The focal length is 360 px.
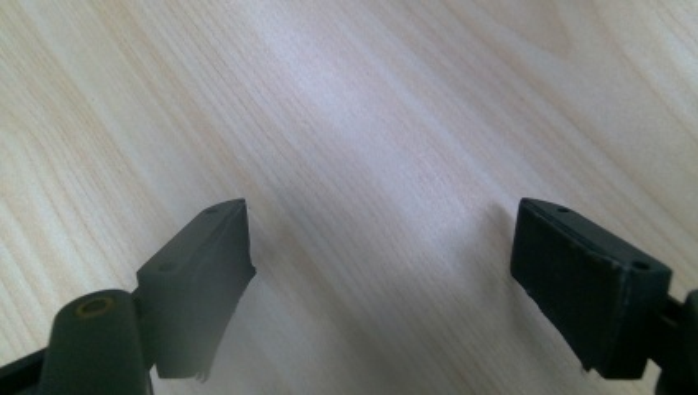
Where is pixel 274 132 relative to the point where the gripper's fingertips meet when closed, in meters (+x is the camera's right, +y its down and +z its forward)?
(-0.033, -0.027, 0.002)

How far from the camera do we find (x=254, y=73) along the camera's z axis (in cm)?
11.7

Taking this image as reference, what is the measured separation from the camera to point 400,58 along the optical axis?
11.6cm

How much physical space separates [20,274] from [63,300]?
16 millimetres

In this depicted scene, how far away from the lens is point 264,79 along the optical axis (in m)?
0.117

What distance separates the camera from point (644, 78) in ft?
0.370

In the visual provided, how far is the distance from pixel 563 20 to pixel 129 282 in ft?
0.531

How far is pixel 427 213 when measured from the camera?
0.110 m

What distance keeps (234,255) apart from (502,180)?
81mm

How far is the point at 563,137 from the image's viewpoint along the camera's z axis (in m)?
0.112

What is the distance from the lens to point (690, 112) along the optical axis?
11.1 centimetres

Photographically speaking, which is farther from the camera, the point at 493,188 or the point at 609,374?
the point at 493,188

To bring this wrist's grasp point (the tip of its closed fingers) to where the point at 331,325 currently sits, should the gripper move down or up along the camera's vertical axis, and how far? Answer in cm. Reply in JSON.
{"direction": "down", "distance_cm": 3.2}

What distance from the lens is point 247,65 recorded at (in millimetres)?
117

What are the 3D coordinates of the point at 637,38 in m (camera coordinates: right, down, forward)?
(0.093, -0.051, 0.114)

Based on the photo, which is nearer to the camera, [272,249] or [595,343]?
[595,343]

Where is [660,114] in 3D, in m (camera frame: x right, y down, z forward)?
(0.098, -0.026, 0.112)

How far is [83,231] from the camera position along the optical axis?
11.2 cm

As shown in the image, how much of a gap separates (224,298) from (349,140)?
60 mm

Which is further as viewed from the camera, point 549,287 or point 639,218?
point 639,218

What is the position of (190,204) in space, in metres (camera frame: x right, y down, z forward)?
(-0.050, 0.002, 0.113)

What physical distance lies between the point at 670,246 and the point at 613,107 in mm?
45

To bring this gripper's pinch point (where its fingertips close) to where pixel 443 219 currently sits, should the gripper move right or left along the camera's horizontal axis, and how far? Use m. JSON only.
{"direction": "right", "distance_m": 0.020}

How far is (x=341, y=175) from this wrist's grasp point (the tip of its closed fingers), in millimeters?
17

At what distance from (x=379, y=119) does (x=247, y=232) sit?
0.054 meters
